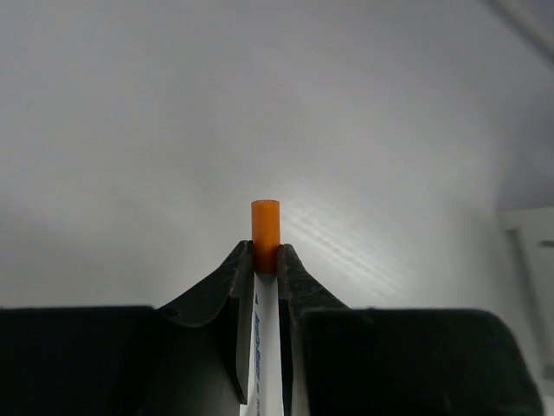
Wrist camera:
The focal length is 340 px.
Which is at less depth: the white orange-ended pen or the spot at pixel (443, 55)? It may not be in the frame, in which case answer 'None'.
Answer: The white orange-ended pen sits closer.
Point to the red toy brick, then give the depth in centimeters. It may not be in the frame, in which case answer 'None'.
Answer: None
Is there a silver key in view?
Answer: nope
